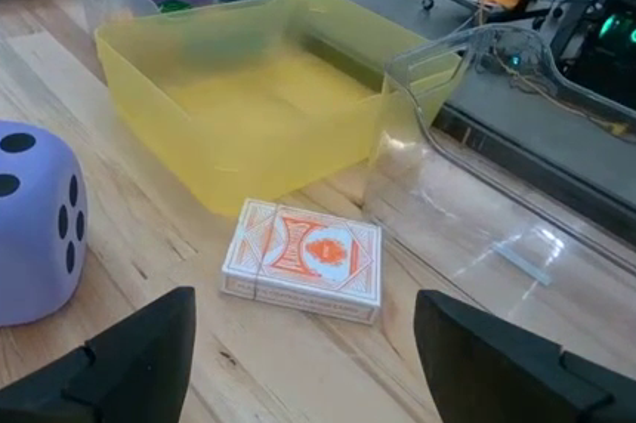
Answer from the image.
> How far is it, along the gripper's heading, from the fingertips to the yellow bin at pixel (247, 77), in cm? Digits only.
40.0
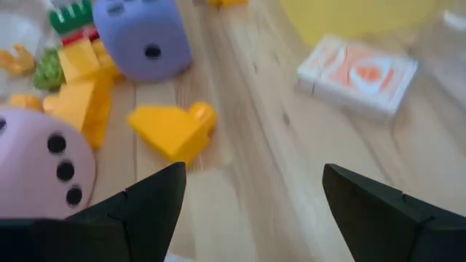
> How far is it, along the gripper's heading, from the fingertips to the yellow bin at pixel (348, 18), in cm? Digits only.
17.0
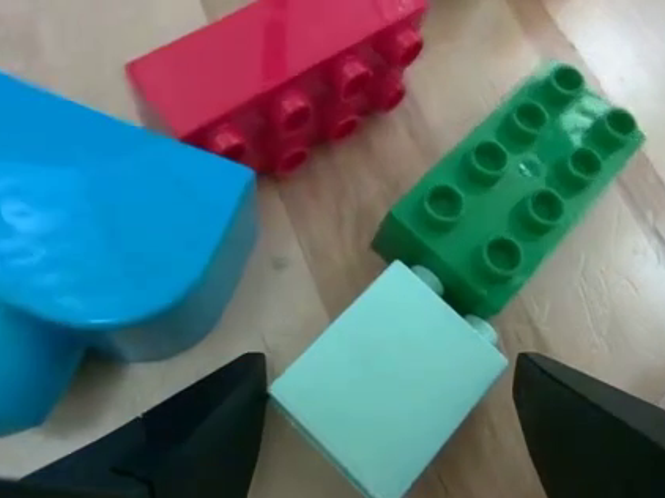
> How far is it, along the gripper's heading, from the fingertips to the green brick at pixel (479, 222), in cm? Digits only.
0.6
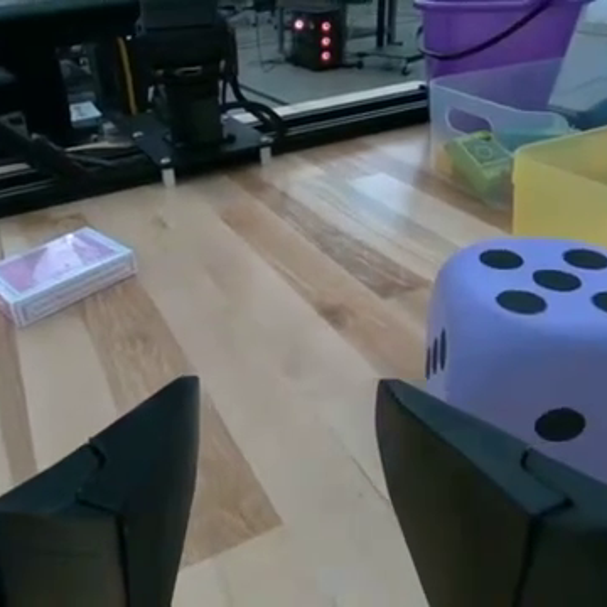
> How far is it, along the gripper's heading, from the fingertips to the purple die, in cm? Digits only.
7.3
